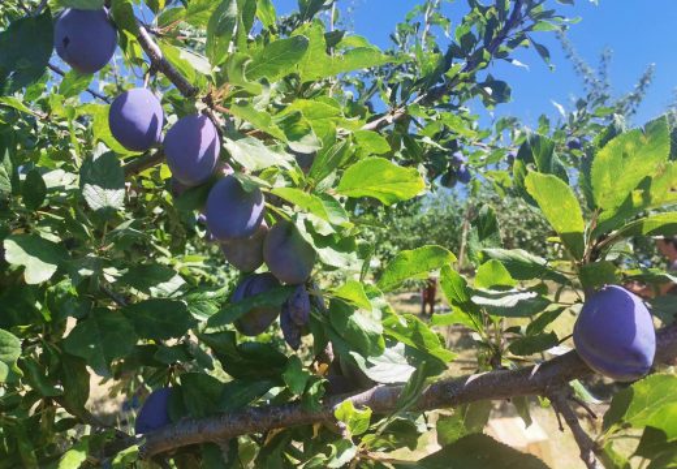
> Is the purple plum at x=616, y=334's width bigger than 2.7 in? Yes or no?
no
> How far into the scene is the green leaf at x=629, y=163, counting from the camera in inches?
Somewhere near 16.4 in.
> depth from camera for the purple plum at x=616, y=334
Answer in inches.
Its depth is about 15.8 in.
